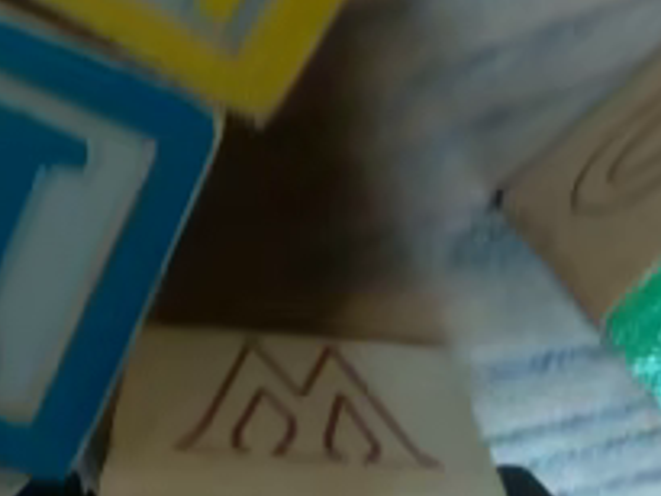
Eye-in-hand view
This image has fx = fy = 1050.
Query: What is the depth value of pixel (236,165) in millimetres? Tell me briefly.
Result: 102 millimetres.
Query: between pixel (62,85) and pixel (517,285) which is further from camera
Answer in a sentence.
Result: Pixel (517,285) is deeper.
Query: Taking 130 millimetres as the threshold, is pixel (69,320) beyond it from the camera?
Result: No.
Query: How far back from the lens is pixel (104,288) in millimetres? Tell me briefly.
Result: Looks like 72 millimetres.
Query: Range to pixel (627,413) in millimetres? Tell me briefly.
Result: 114 millimetres.
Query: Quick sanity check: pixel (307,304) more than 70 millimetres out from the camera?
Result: Yes.
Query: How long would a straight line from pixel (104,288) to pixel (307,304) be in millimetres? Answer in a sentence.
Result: That's roughly 38 millimetres.
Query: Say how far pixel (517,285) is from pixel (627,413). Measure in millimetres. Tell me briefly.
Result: Just about 19 millimetres.
